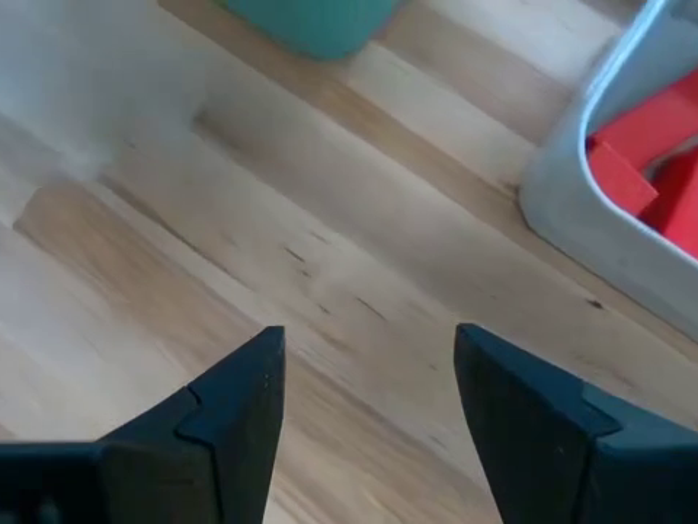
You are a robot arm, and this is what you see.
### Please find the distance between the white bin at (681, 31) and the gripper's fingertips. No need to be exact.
0.23m.

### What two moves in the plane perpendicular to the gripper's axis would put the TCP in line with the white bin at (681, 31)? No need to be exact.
Right: 0.16m, up: 0.08m.

